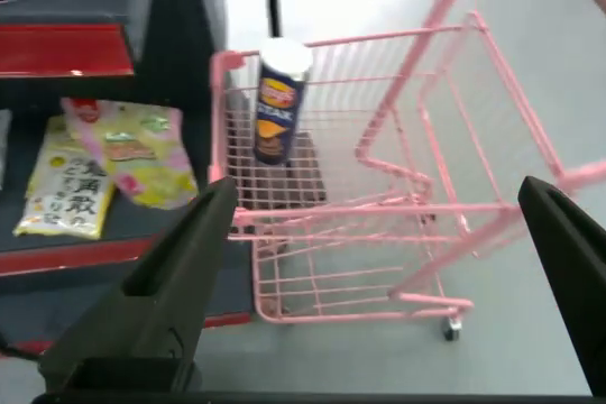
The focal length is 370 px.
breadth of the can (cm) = 6.1
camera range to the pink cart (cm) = 136.3
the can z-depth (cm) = 47.5
